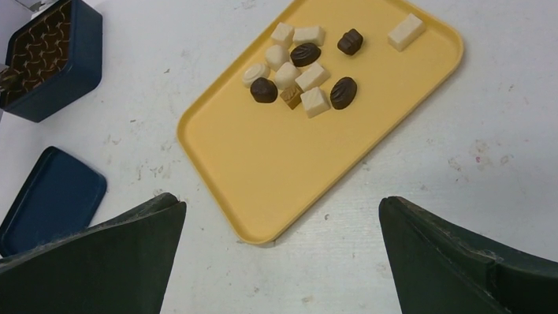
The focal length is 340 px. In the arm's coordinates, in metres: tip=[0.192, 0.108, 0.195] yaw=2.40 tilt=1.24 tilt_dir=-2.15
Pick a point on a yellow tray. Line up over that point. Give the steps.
Yellow tray: at (270, 166)
Where the gripper would land: (371, 240)
Error right in the picture ≈ -0.107 m
Error up in the picture ≈ 0.087 m
Picture right, in the arm's axes = (cos(yaw), sin(yaw)) = (cos(2.40), sin(2.40)) = (-0.737, 0.675)
Picture up, in the arm's axes = (-sin(yaw), cos(yaw)) = (-0.675, -0.737)
Move = error right · picture right + error up · picture up = -0.107 · (-0.737, 0.675) + 0.087 · (-0.675, -0.737) = (0.020, -0.136) m
New position = tip + move = (0.192, 0.108) + (0.020, -0.136) = (0.212, -0.028) m
Distance to move = √(0.020² + (-0.136)²) = 0.137 m
Lined up already (within 0.02 m)? 0.137 ≥ 0.02, so no
